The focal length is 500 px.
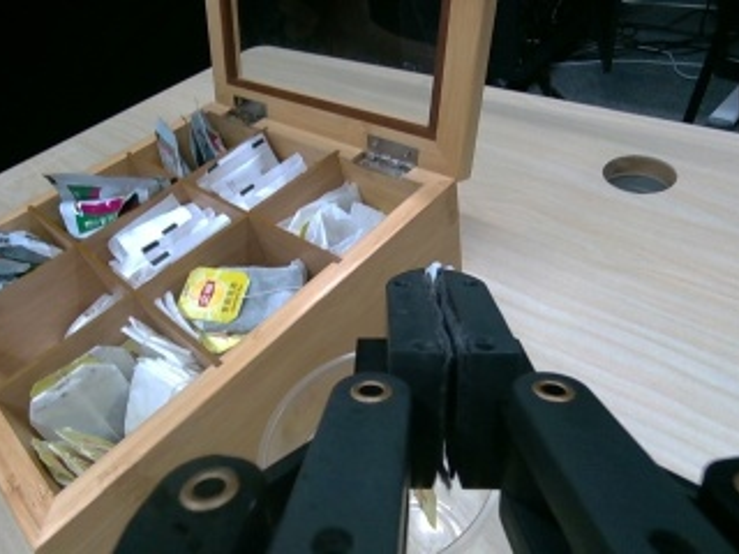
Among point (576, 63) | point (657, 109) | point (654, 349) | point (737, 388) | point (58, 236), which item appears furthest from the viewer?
point (576, 63)

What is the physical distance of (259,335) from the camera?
208 mm

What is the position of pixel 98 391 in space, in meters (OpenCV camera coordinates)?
(-0.121, 0.051, 0.228)

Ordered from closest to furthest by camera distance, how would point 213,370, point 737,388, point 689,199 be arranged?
point 213,370
point 737,388
point 689,199

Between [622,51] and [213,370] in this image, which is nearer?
[213,370]

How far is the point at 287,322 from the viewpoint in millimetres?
211

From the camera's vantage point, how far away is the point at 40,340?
285mm

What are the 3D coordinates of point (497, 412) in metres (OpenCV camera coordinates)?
(0.020, 0.021, 0.078)

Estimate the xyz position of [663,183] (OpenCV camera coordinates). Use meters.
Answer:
(0.223, -0.071, 0.370)

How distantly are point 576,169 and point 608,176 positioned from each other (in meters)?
0.03

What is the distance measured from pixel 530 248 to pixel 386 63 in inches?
5.74

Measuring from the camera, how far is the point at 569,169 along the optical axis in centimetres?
37.9

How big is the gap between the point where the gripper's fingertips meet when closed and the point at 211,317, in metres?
0.16

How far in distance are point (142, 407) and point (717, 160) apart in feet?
1.33

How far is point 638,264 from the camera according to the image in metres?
0.30

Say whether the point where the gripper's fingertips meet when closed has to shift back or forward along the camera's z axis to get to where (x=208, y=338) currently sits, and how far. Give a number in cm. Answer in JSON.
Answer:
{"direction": "forward", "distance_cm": 13.0}

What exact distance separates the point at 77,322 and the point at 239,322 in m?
0.11

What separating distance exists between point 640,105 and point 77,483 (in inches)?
73.28

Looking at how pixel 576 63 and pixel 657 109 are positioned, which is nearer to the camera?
pixel 657 109

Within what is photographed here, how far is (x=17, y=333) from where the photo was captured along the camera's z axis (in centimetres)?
27.5

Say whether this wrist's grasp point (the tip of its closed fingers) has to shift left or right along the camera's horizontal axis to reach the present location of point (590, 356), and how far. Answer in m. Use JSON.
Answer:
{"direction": "right", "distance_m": 0.103}

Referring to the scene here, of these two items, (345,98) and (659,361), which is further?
(345,98)

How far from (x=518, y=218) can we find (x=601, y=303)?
9.2 cm

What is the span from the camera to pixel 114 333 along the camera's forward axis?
9.26 inches

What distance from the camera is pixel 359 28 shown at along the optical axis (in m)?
0.29

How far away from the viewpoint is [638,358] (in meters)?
0.25

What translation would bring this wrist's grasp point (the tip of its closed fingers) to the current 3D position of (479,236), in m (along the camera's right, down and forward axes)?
(0.063, -0.034, 0.230)
